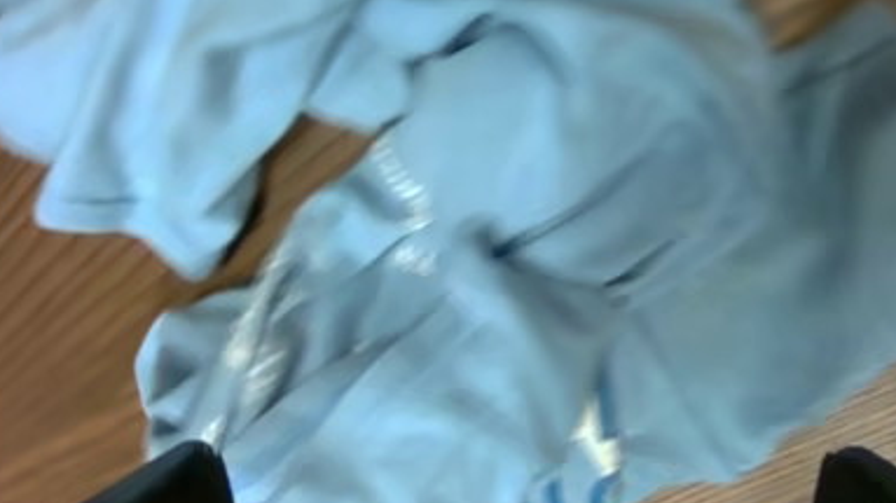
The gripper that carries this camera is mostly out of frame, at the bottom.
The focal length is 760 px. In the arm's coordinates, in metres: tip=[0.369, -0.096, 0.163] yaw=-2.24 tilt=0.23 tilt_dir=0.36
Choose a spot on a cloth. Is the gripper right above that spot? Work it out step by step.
Cloth: pixel (658, 221)
Where the gripper would land: (617, 184)
Error right in the picture ≈ 0.014 m
Error up in the picture ≈ -0.012 m
Picture right, in the arm's axes = (cos(yaw), sin(yaw)) = (cos(-2.24), sin(-2.24)) = (-0.620, -0.784)
Picture up, in the arm's axes = (-sin(yaw), cos(yaw)) = (0.784, -0.620)
Move = error right × picture right + error up × picture up = 0.014 × (-0.620, -0.784) + (-0.012) × (0.784, -0.620) = (-0.018, -0.004) m
Target = tip + move = (0.369, -0.096) + (-0.018, -0.004) = (0.351, -0.100) m
Length of the move = √((-0.018)² + (-0.004)²) = 0.018 m
Lined up (within 0.02 m)? 0.018 < 0.02, so yes
